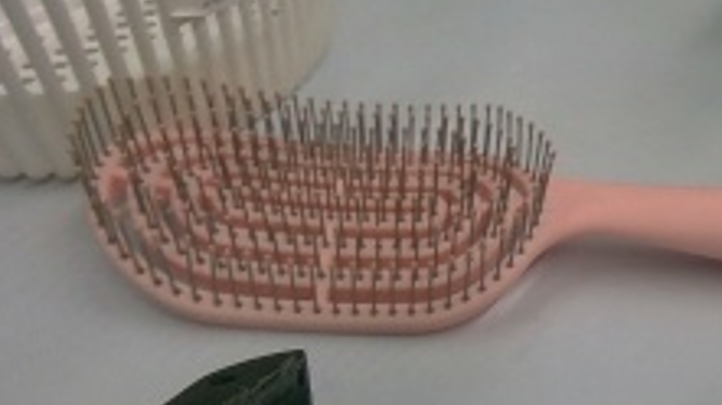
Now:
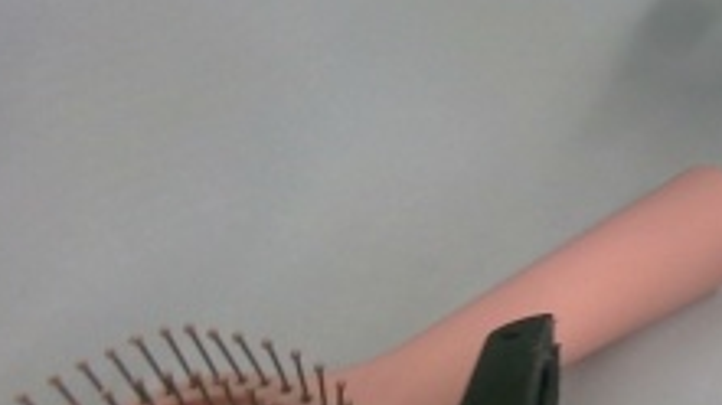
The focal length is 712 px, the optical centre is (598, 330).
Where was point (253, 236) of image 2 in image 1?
[481, 69]
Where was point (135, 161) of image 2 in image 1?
[410, 23]
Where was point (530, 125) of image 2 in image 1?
[655, 40]
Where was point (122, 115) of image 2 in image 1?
[401, 0]
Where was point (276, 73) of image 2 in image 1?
out of view
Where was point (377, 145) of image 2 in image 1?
[556, 36]
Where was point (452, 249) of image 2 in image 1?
[601, 94]
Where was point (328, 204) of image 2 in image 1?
[525, 60]
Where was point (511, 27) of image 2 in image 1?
out of view
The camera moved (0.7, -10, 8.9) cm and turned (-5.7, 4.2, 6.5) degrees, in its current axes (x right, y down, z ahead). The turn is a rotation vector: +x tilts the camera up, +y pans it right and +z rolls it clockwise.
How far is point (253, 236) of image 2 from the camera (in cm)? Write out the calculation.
Match in image 1: (481, 69)
Lens distortion: small
With the camera's turn undone = (481, 69) rotated by (5.7, -4.2, -6.5) degrees = (386, -1)
Parallax in y = -1 - 236 = -237 px
Pixels from centre = -1 - 330 = -331 px
Depth = (focal length × move down - pixels from centre × move ahead) / parallax = (712 × (-10) - (-331) × 8.9) / (-237) = (-7120 - (-2945.9)) / (-237) = -4174.1 / (-237) = 17.6 cm
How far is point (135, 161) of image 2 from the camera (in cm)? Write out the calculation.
Match in image 1: (410, 23)
Lens distortion: small
With the camera's turn undone = (410, 23) rotated by (5.7, -4.2, -6.5) degrees = (301, -45)
Parallax in y = -45 - 161 = -206 px
Pixels from centre = -45 - 330 = -375 px
Depth = (focal length × move down - pixels from centre × move ahead) / parallax = (712 × (-10) - (-375) × 8.9) / (-206) = (-7120 - (-3337.5)) / (-206) = -3782.5 / (-206) = 18.4 cm
